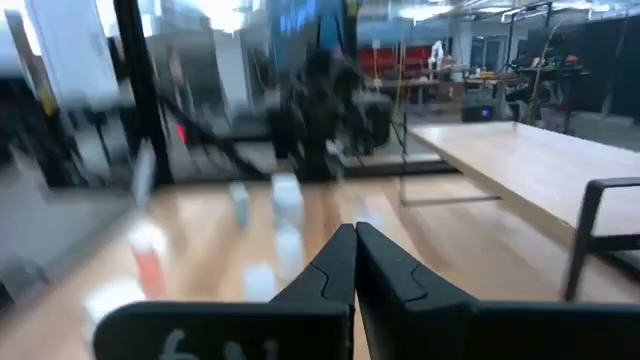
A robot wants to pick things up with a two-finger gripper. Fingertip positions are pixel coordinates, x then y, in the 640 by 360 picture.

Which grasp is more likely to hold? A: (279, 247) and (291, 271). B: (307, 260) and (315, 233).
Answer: A

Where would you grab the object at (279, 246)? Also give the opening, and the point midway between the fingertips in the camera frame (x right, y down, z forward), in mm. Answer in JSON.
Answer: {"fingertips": [[269, 261], [309, 254]], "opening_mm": 50, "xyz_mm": [-43, 93, 402]}

